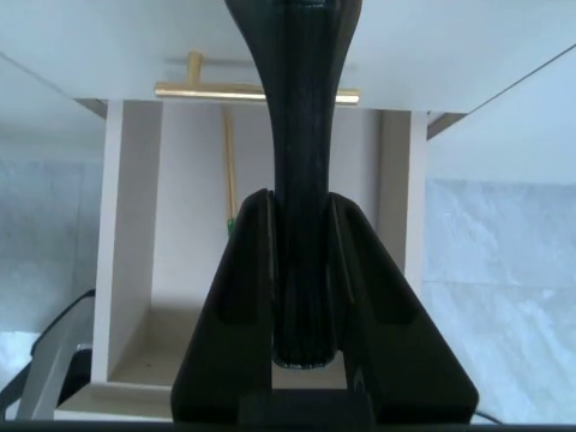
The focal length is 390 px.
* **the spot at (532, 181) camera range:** 90 centimetres
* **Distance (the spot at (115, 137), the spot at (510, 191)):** 90 centimetres
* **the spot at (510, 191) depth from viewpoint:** 96 centimetres
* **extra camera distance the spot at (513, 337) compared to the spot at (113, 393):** 54 centimetres
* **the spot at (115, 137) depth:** 43 centimetres
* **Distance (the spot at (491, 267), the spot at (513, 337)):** 18 centimetres
